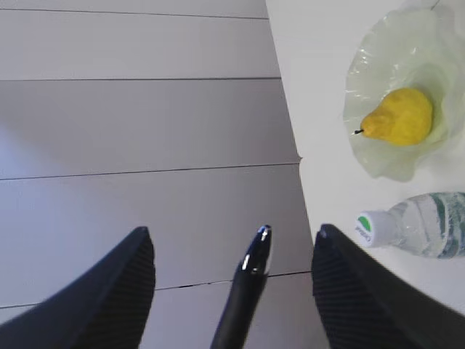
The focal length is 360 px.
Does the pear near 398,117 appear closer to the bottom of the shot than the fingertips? No.
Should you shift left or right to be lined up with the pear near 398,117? To grasp the pear near 398,117, the jaws have to slide right.
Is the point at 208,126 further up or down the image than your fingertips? In the image, the point at 208,126 appears further up.
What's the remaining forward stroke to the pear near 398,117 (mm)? The forward offset of the pear near 398,117 from the gripper's fingertips along the gripper's pointing direction is 333 mm.
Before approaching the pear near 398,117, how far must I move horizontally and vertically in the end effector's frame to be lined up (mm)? The alignment correction needed for the pear near 398,117 in the gripper's own frame is 219 mm right and 65 mm down.
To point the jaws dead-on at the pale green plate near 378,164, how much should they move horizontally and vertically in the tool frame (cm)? The alignment correction needed for the pale green plate near 378,164 in the gripper's frame is 21.9 cm right and 14.4 cm down.
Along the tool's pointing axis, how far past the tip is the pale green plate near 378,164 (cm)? The approach depth from the fingertips to the pale green plate near 378,164 is about 36.1 cm.
